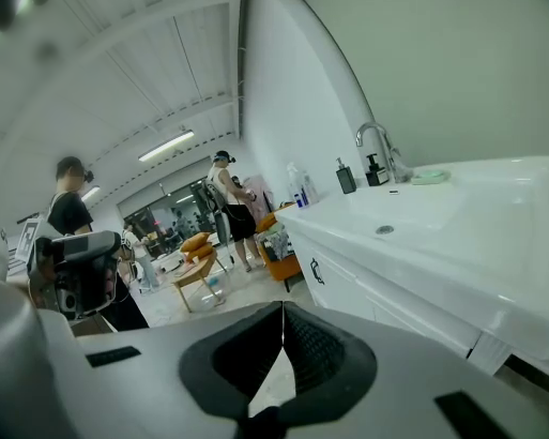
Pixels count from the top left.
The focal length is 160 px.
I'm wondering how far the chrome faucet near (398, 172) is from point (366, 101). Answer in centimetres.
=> 54.9 cm
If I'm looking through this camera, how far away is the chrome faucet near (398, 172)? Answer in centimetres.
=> 49.7 cm
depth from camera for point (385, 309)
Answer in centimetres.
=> 27.9 cm
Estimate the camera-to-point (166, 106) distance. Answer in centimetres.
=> 209.4 cm
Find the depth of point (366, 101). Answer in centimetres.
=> 71.6 cm
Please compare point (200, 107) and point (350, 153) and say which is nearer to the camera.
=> point (350, 153)
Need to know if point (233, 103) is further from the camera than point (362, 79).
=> yes
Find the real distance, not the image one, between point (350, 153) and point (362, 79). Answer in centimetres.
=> 44.0 cm
